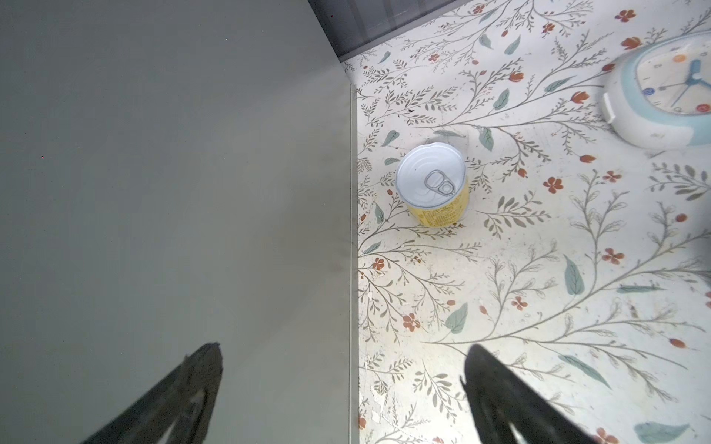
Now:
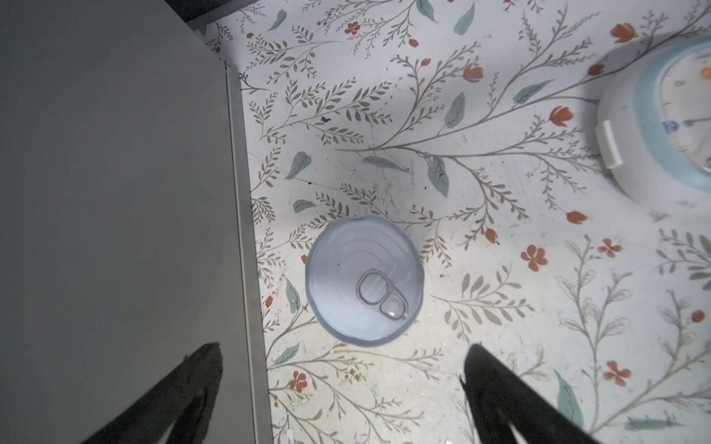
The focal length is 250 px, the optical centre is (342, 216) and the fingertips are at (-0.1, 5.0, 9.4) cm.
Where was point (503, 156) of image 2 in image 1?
[534, 124]
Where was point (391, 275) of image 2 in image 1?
[446, 172]
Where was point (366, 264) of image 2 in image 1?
[431, 167]
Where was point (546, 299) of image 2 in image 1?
[560, 210]
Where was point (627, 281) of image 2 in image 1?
[625, 196]
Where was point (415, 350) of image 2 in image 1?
[461, 244]
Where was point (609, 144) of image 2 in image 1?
[607, 107]
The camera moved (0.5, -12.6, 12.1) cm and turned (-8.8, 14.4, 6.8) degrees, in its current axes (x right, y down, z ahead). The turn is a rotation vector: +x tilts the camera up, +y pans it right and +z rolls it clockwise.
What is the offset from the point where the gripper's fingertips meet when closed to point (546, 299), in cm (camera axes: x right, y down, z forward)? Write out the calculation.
Match in image 1: (560, 210)
Lens distortion: small
With the camera's turn undone = (560, 210) rotated by (8.8, -14.4, -6.8) degrees = (467, 156)
Disparity in y = 156 - 299 = -143 px
Pixels from centre = 156 - 216 = -60 px
Depth = (focal length × move down - pixels from centre × move ahead) / disparity = (250 × (-12.6) - (-60) × 12.1) / (-143) = (-3150 - (-726)) / (-143) = -2424 / (-143) = 17.0 cm
Right of the camera ≈ 14.0 cm
Down from the camera ≈ 5.3 cm
From the fingertips = (right, down, depth) - fingertips = (14.0, 5.3, 17.0) - (-0.1, 5.0, 9.4) = (14.1, 0.3, 7.6) cm
If I closed now, would that point be between the fingertips? no
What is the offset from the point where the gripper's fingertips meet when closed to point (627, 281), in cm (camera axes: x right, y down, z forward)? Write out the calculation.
Match in image 1: (625, 196)
Lens distortion: small
With the camera's turn undone = (625, 196) rotated by (8.8, -14.4, -6.8) degrees = (512, 140)
Disparity in y = 140 - 281 = -141 px
Pixels from centre = 140 - 216 = -76 px
Depth = (focal length × move down - pixels from centre × move ahead) / disparity = (250 × (-12.6) - (-76) × 12.1) / (-141) = (-3150 - (-919.6)) / (-141) = -2230.4 / (-141) = 15.8 cm
Right of the camera ≈ 18.1 cm
Down from the camera ≈ 3.9 cm
From the fingertips = (right, down, depth) - fingertips = (18.1, 3.9, 15.8) - (-0.1, 5.0, 9.4) = (18.2, -1.1, 6.4) cm
If I closed now, would that point be between the fingertips? no
